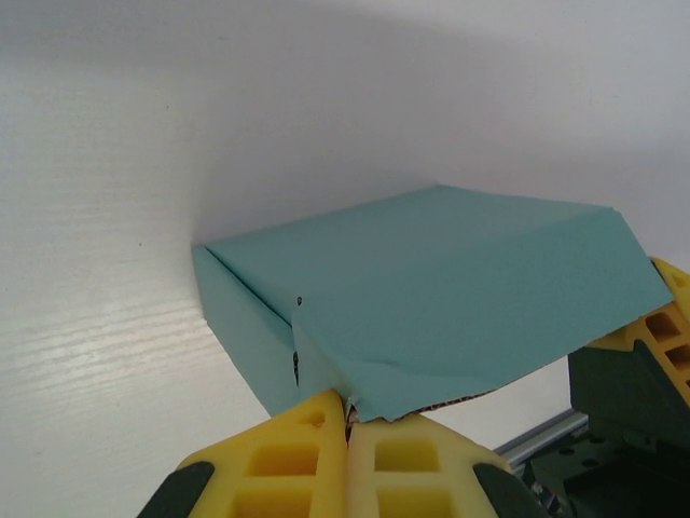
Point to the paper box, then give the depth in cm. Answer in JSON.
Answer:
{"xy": [431, 281], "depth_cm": 11.0}

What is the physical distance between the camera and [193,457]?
0.066 m

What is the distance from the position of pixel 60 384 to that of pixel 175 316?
0.170 feet

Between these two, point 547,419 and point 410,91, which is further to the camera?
point 547,419

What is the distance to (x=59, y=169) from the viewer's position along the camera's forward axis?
0.150 meters

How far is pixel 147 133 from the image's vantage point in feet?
0.530

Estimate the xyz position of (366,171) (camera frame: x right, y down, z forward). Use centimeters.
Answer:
(1.3, -4.6, 22.1)

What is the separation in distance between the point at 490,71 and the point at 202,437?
0.259m

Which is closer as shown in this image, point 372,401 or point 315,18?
point 372,401

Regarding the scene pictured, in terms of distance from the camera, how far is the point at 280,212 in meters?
0.203

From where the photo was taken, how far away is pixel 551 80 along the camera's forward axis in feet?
0.908

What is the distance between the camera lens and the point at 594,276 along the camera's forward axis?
0.128 meters

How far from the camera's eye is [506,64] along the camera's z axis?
0.822 feet

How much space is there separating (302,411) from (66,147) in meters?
0.133

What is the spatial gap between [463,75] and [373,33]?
65 millimetres

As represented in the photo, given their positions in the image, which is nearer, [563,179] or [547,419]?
[563,179]

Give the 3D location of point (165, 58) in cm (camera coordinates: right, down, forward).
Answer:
(-6.6, -7.5, 15.7)

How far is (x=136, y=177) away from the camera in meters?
0.164
